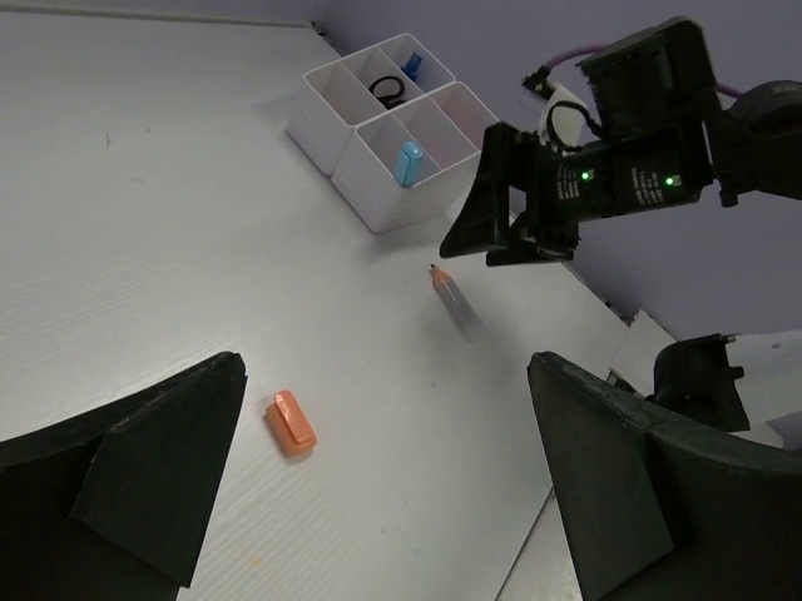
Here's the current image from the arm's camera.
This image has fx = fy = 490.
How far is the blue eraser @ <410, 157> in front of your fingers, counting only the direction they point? 12.9 inches
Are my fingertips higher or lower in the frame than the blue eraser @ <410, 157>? lower
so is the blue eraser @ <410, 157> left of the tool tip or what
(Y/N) N
